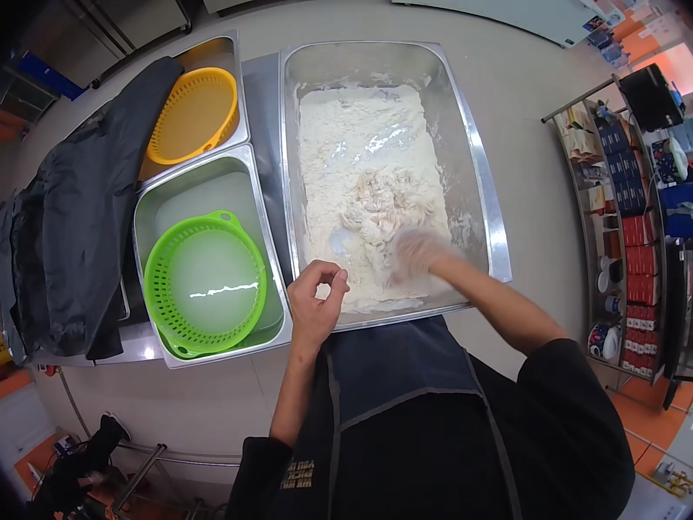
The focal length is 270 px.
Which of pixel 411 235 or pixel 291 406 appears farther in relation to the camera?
pixel 411 235

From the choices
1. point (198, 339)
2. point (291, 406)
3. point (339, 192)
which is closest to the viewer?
point (291, 406)

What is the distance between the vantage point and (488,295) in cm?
33.2

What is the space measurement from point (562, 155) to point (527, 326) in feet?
6.58

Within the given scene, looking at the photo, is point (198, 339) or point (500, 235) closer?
point (198, 339)

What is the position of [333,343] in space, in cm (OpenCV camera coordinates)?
(-2.1, 12.6, 38.9)

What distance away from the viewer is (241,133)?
380 mm

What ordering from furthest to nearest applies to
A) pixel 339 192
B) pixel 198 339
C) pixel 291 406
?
1. pixel 339 192
2. pixel 198 339
3. pixel 291 406

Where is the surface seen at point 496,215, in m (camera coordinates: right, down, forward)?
(0.354, -0.110, 0.558)

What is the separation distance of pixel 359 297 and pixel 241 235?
0.24 metres

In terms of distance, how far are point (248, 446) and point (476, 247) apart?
0.50m

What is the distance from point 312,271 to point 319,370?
0.14 meters

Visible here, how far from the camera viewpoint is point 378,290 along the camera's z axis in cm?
49.4

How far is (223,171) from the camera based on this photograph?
16.53 inches

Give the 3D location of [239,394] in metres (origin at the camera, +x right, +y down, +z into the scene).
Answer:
(-0.648, 0.785, 1.356)

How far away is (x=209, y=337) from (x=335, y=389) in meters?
0.28

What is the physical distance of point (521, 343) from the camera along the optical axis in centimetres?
30.5

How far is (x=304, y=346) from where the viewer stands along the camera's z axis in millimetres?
332

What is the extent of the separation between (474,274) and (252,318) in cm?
34.9

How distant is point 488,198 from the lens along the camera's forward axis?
555 millimetres

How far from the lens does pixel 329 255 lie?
1.720 feet

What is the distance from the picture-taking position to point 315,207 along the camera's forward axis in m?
0.52
